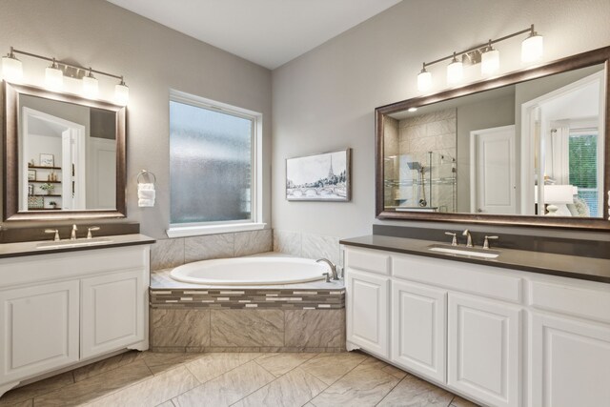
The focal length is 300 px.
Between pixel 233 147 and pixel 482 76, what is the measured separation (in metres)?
2.51

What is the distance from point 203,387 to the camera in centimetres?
183

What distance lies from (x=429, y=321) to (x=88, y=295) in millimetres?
2156

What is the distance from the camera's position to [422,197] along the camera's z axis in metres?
2.32

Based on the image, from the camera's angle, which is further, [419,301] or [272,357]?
[272,357]

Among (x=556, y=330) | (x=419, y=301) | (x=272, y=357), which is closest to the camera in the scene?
(x=556, y=330)

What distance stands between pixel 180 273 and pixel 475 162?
7.93 ft

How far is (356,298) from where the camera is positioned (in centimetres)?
216

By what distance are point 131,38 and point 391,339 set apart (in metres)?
3.13

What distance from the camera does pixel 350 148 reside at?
2809 mm

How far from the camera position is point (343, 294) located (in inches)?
88.1

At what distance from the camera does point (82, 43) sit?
2307mm

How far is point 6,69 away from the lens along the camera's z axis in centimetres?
194

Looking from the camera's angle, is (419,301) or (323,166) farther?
(323,166)

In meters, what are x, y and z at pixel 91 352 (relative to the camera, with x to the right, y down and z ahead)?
(-1.40, 0.98, 1.97)

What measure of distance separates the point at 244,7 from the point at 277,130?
1338 millimetres

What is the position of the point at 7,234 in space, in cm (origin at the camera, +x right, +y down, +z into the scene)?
(-201, 21, 202)

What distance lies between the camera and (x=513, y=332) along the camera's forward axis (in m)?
1.46

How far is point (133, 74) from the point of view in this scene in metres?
2.58

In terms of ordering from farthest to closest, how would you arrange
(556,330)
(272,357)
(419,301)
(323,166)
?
(323,166) > (272,357) > (419,301) > (556,330)

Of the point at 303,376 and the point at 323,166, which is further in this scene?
the point at 323,166

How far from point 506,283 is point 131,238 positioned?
8.04 ft

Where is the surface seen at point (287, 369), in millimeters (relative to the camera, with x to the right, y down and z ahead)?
(-119, 1119, 2021)
